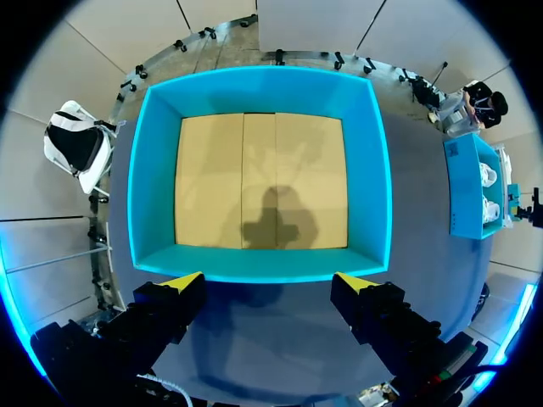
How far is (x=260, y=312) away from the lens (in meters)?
0.343

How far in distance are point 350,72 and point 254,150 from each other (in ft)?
5.004

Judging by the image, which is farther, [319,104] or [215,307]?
[215,307]

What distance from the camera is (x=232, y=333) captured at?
0.343 m

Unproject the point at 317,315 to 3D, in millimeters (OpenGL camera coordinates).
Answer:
(109, -245, -344)

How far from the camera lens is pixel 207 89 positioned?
0.801ft

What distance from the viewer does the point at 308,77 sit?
0.219 metres

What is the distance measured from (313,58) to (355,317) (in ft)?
5.691

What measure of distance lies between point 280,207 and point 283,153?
106 millimetres

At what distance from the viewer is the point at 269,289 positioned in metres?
0.343

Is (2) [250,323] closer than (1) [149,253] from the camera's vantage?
No

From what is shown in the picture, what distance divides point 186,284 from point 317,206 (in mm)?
297

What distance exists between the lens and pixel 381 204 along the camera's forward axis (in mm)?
221

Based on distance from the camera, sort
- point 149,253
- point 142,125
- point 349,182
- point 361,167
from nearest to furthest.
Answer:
point 142,125
point 149,253
point 361,167
point 349,182

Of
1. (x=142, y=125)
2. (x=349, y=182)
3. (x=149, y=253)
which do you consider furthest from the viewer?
(x=349, y=182)

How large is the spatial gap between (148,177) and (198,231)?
145mm

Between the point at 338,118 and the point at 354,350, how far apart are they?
606 mm

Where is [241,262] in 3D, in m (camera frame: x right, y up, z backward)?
(-0.043, -0.082, -0.258)

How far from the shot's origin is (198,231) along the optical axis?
1.106 ft

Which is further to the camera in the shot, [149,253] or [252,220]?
[252,220]

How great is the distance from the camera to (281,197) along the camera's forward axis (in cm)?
33.8

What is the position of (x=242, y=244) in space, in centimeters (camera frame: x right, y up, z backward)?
(-5.3, -7.1, -33.7)

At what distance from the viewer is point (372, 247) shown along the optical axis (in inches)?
9.58
